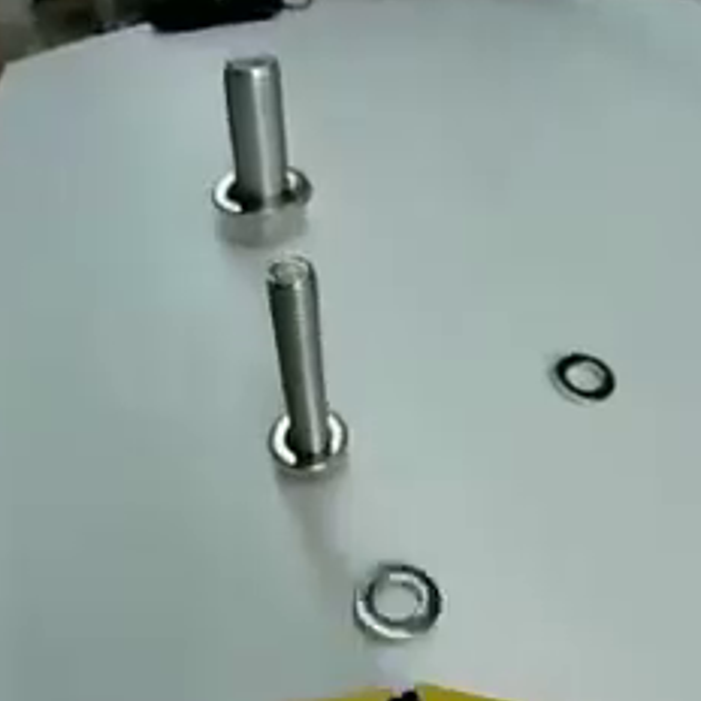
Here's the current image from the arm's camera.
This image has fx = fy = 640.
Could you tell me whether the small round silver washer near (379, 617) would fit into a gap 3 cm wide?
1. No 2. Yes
2.
